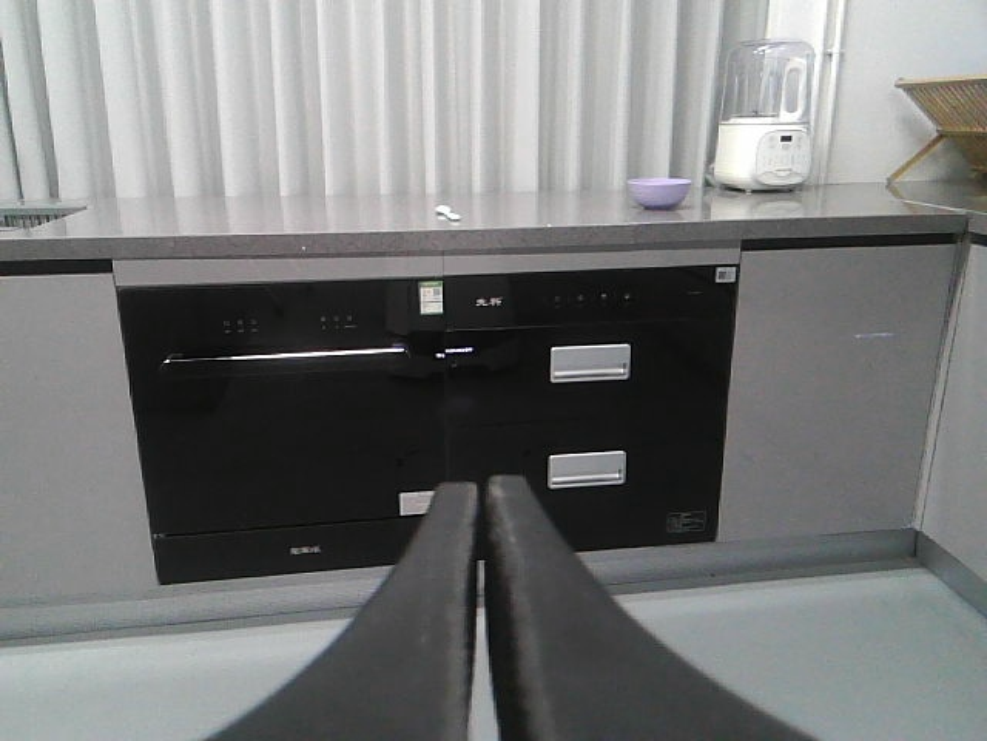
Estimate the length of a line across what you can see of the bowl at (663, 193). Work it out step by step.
Physical size ≈ 11.0 cm
Edges: (631, 193), (687, 193)
Apparent size = 687 - 631 = 56 px
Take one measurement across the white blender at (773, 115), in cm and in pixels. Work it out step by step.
Physical size ≈ 21.2 cm
Edges: (720, 114), (808, 116)
Apparent size = √((808 - 720)² + (116 - 114)²) = 88 px
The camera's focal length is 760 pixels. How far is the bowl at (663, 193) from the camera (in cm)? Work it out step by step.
Distance from the camera = focal length · physical size / apparent size = 760 · 11.0 / 56 = 149.3 cm
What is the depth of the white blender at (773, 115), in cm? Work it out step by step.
Distance from the camera = focal length · physical size / apparent size = 760 · 21.2 / 88 = 183.1 cm
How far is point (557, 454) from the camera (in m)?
1.556
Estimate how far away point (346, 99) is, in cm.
195.2
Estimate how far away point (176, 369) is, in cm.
140.3
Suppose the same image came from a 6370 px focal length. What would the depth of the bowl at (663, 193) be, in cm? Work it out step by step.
Distance from the camera = focal length · physical size / apparent size = 6370 · 11.0 / 56 = 1251.2 cm
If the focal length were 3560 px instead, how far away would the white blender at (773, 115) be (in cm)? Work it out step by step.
Distance from the camera = focal length · physical size / apparent size = 3560 · 21.2 / 88 = 857.6 cm
